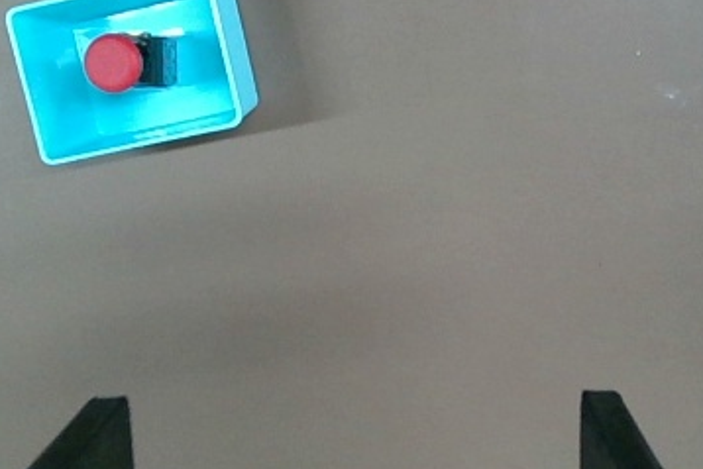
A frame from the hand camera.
**Question:** Which way is the red button near [112, 61] from the gripper, left or right? Reply in plain English.
**Answer:** The answer is left.

**Question:** From the fingertips, how far forward (along the gripper axis) is the red button near [112, 61]? Reply in plain English.
**Answer:** Still 13.3 inches.

**Question:** wrist view, how much up or down to line the jaws with the red button near [112, 61]? Reply in plain English.
**Answer:** Roughly 2.9 inches up.

